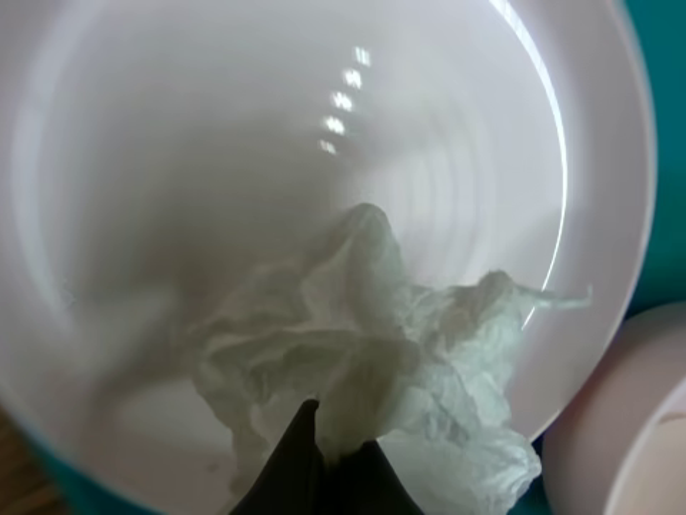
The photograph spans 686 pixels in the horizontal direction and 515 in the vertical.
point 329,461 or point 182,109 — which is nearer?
point 329,461

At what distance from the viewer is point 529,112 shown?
0.437 ft

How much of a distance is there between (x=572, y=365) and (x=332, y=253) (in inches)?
3.08

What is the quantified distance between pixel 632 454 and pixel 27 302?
0.159 meters

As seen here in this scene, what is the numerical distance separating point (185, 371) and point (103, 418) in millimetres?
25

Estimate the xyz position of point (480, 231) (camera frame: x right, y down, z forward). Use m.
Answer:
(0.041, -0.008, 0.139)

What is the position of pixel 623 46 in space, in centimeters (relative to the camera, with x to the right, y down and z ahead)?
(7.3, -5.5, 12.2)

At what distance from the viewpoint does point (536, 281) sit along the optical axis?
14.3cm

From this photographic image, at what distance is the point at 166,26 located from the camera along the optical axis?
0.118 m

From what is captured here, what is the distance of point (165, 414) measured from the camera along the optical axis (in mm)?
132

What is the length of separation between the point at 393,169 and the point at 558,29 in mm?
57

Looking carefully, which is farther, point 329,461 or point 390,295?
point 390,295

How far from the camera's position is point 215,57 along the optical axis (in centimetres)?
12.1

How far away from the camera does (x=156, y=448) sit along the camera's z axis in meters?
0.130

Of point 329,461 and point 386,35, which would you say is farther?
point 386,35

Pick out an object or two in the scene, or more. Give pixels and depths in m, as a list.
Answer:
- round pale pink-white plate (157,172): 0.124 m

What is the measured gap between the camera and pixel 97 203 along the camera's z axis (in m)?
0.123

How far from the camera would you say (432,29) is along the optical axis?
12.7 centimetres
